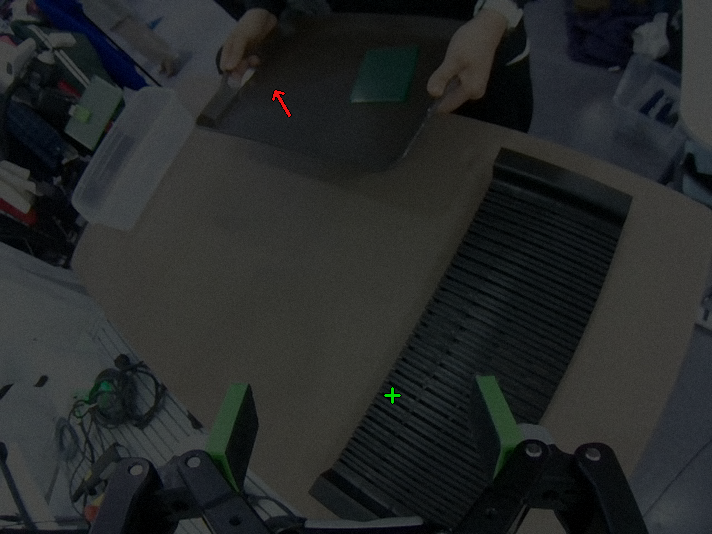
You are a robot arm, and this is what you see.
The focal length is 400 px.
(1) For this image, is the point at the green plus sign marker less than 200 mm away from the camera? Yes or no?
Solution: no
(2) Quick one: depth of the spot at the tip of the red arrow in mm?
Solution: ~592 mm
